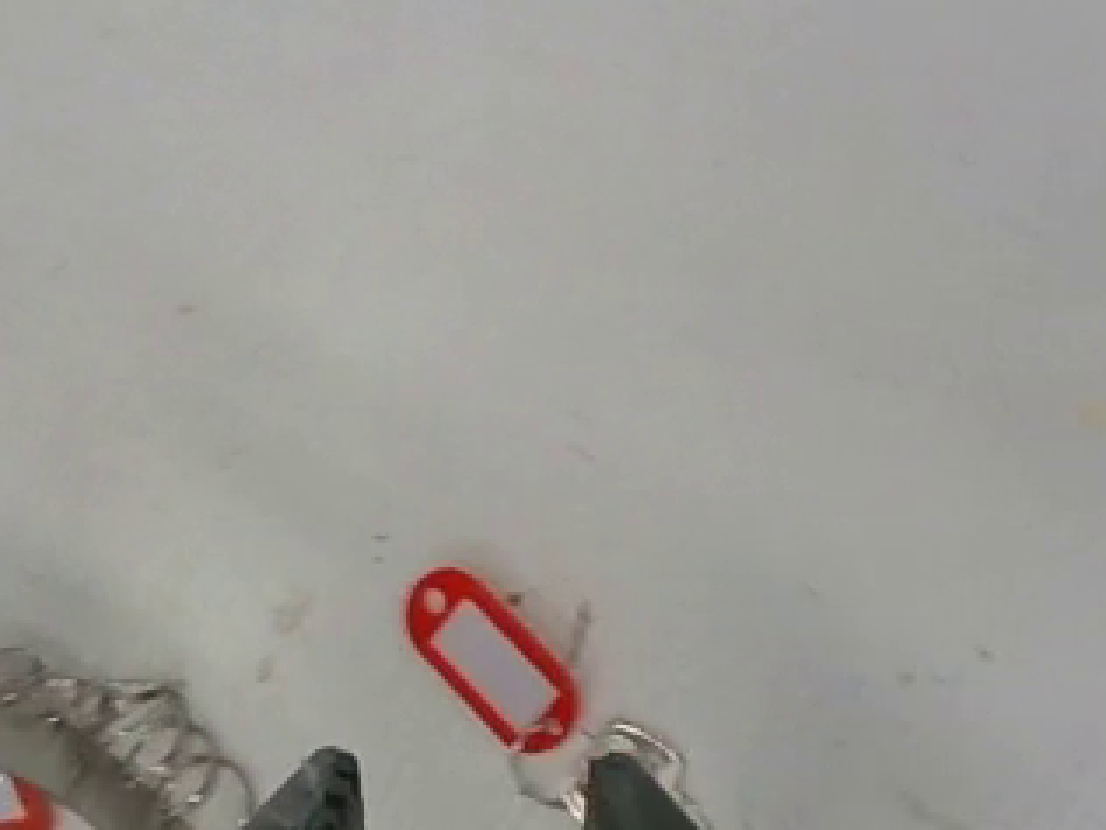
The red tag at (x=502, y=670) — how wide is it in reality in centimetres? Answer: approximately 2.1 centimeters
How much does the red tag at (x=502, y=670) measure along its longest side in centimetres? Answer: approximately 4.9 centimeters
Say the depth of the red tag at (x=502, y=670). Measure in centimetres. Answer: approximately 30.3 centimeters
